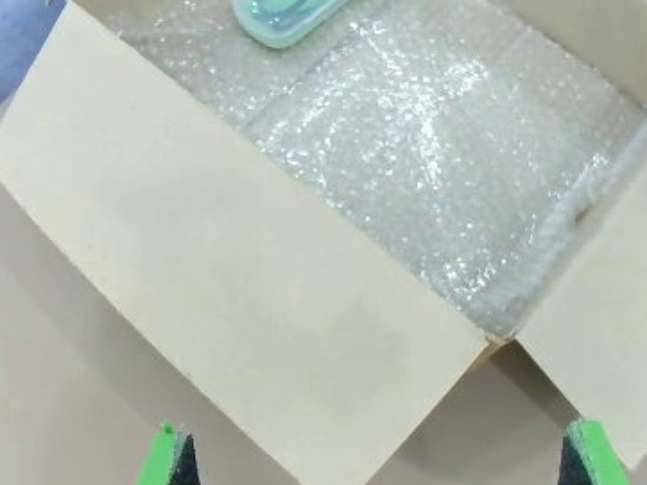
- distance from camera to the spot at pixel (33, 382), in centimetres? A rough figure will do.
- around 41 centimetres
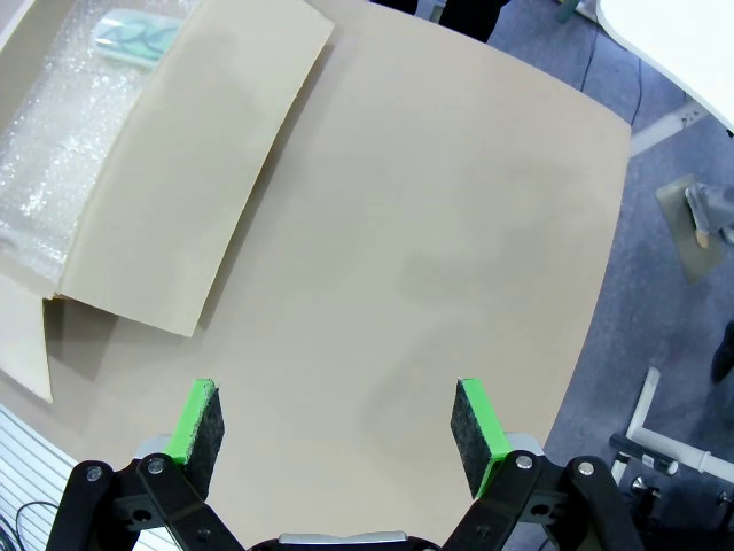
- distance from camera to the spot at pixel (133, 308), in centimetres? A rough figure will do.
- around 31 centimetres
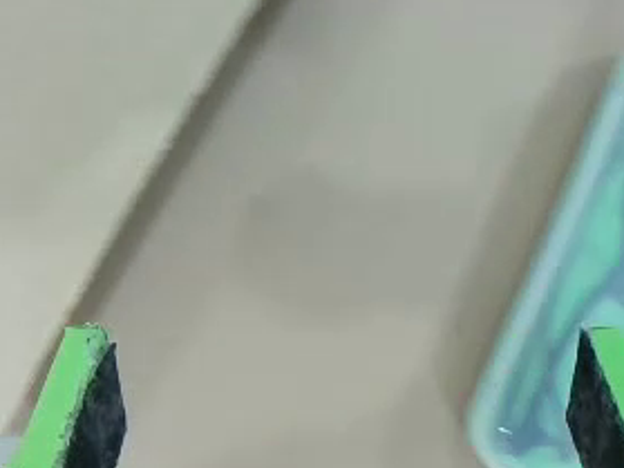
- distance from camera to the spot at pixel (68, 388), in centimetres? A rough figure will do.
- around 13 centimetres
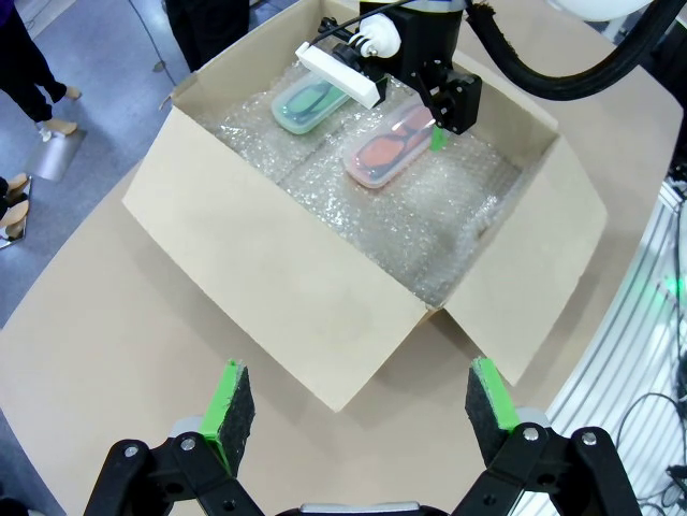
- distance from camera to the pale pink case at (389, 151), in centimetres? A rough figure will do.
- around 46 centimetres
